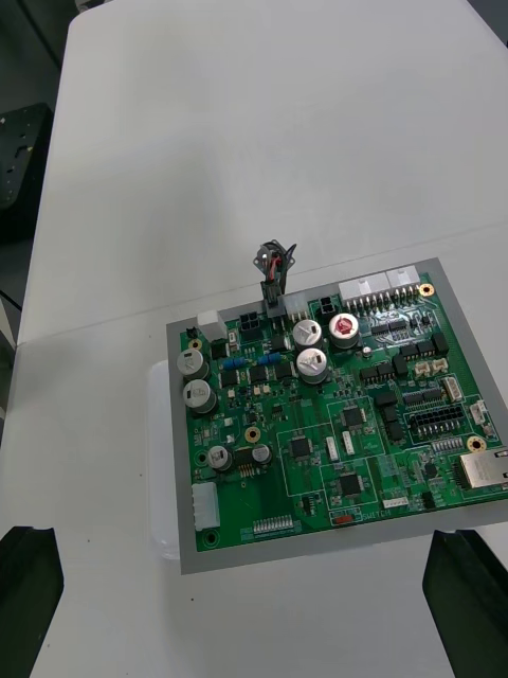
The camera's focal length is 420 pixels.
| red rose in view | false |
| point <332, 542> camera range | 0.218 m |
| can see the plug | true |
